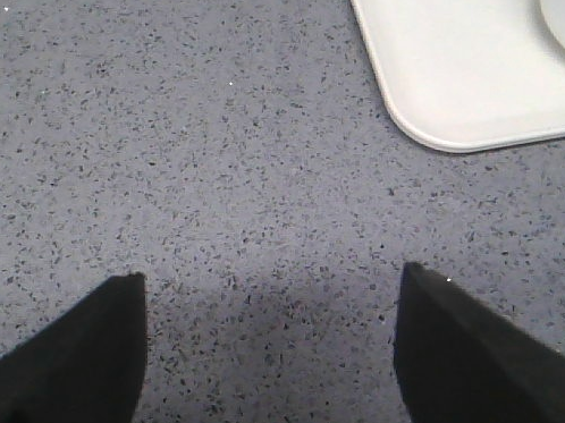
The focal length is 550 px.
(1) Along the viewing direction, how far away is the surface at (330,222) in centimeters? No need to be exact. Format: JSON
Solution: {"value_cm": 26}
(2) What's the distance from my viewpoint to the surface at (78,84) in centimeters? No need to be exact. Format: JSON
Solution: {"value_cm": 28}
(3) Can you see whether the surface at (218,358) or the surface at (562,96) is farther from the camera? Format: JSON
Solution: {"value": "surface at (562,96)"}
